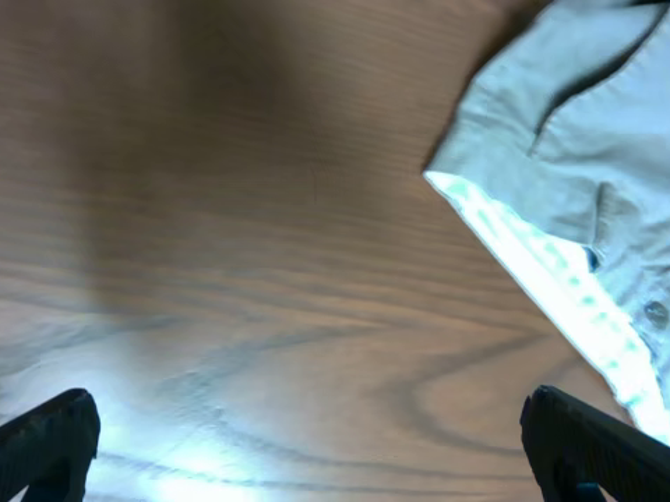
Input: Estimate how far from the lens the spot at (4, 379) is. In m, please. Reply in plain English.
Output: Estimated at 0.183 meters.
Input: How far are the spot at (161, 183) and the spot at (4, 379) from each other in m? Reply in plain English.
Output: approx 0.107 meters
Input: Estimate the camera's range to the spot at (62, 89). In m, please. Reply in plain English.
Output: Roughly 0.191 meters from the viewpoint.
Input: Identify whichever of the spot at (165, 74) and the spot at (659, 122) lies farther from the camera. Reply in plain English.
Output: Looks like the spot at (659, 122).
